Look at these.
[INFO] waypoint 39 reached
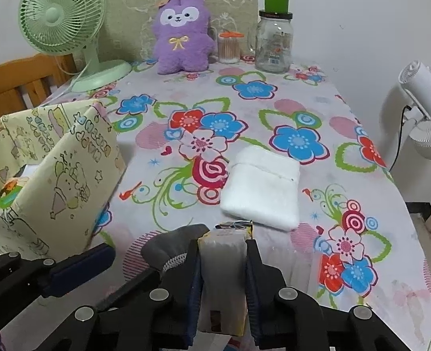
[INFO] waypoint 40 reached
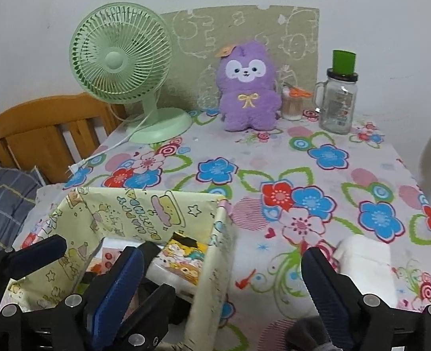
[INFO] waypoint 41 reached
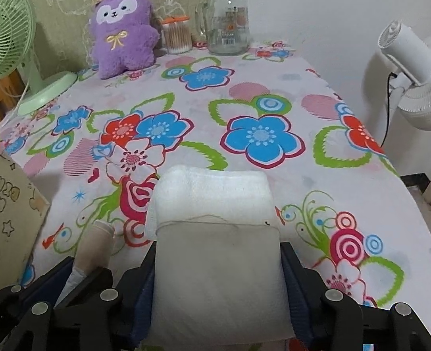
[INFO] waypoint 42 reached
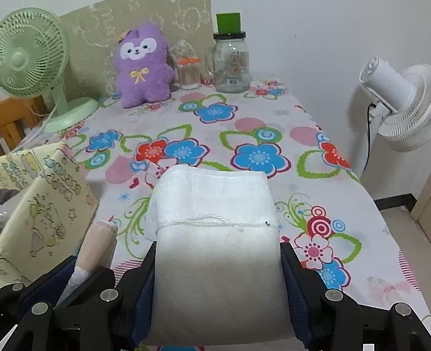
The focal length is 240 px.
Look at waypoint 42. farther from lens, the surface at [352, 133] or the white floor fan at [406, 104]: The surface at [352, 133]
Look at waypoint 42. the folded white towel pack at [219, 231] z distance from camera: 109 millimetres
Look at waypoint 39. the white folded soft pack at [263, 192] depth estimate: 220 millimetres
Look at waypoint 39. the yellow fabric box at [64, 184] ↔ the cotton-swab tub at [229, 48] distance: 500 millimetres
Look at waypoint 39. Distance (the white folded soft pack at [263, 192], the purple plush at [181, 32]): 436 millimetres
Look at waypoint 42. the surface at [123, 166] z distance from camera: 353 millimetres
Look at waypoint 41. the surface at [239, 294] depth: 91 millimetres
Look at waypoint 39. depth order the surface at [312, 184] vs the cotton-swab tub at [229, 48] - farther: The cotton-swab tub at [229, 48]
